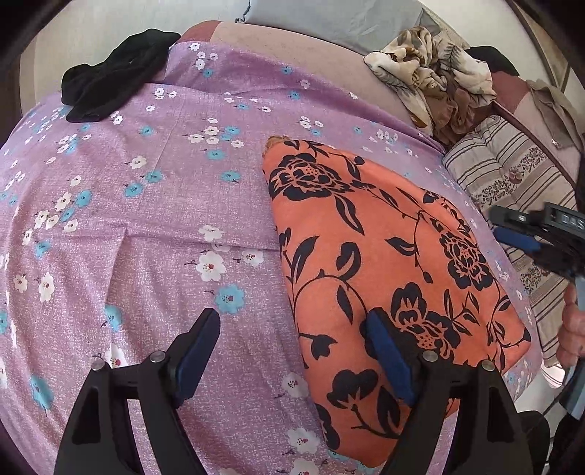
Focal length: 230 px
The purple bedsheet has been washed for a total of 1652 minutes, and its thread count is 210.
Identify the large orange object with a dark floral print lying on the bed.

A pillow

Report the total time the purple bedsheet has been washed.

The purple bedsheet has been washed for a total of 1652 minutes.

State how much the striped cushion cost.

The photo can't show what the striped cushion cost.

What is the distance between point (340, 77) and the purple flowered bedsheet at pixel (146, 205), measured point to point in inches? No need to be exact.

20

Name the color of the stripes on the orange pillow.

It has black flowers, not stripes.

